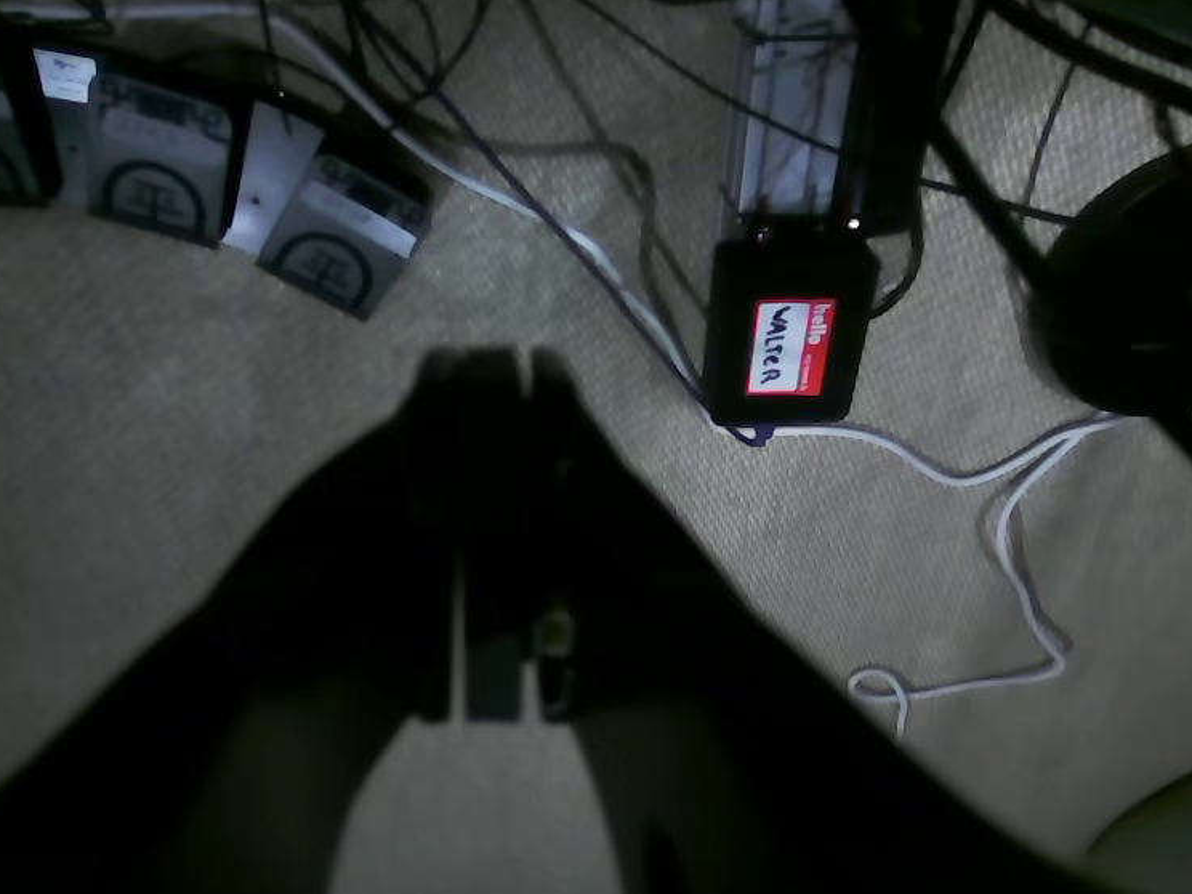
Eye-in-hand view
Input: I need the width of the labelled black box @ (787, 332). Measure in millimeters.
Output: around 101mm
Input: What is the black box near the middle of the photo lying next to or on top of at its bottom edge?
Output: The black box is lying next to a thin white cord and a dark purple cord.
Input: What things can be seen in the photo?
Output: Black box with a sticker, white cord, dark cables, grey boxes with circular marks, silver metal bar, round black object, beige fabric surface, dark gripper
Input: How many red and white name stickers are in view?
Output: One
